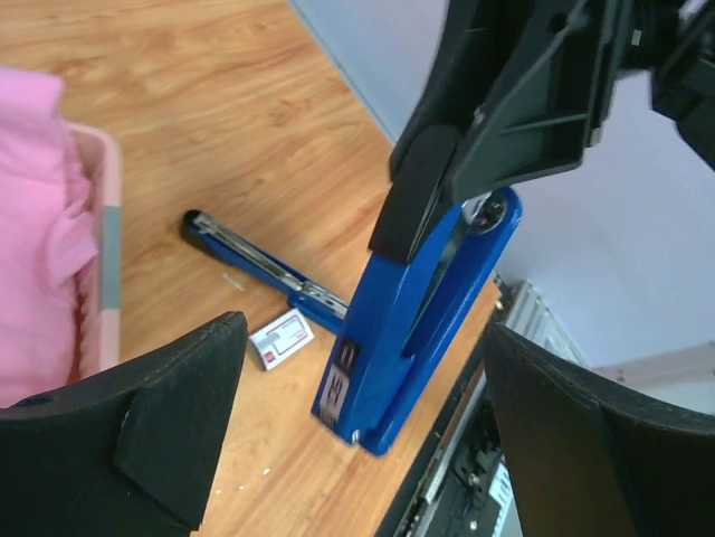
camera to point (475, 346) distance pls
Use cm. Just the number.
66.6
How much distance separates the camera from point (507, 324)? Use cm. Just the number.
73.6
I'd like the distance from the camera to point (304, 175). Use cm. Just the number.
56.6
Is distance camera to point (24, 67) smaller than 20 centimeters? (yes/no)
no
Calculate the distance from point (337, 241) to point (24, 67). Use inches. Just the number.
14.0
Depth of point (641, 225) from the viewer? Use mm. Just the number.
675
